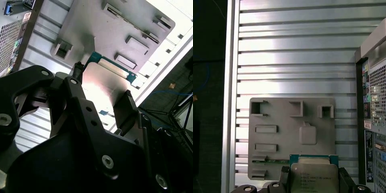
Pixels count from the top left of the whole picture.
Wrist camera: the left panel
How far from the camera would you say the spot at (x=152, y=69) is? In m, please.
0.419 m

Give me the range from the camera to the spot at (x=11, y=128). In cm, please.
6.3 cm

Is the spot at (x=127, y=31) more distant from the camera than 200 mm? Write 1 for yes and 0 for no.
1

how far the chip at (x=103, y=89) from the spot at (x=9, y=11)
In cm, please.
17.6 cm

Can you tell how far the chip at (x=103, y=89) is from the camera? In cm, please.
15.7 cm

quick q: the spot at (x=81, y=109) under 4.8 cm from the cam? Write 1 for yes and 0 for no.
0

